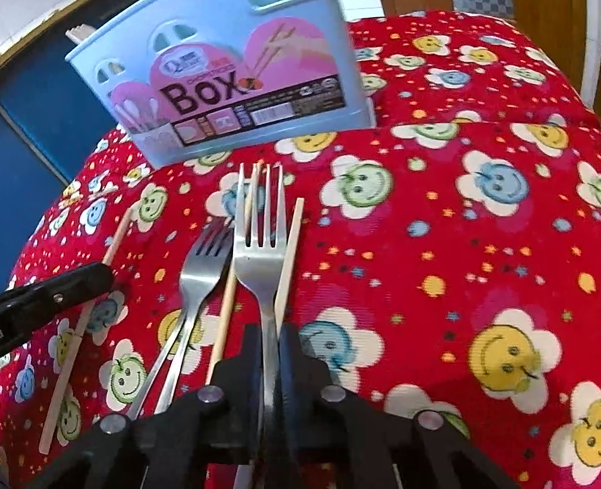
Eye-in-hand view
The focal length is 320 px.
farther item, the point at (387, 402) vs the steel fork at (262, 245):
the steel fork at (262, 245)
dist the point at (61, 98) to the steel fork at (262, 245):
634 mm
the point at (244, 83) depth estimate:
175 mm
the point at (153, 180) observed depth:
225 mm
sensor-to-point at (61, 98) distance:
465 mm
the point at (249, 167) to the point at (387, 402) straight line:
159 mm
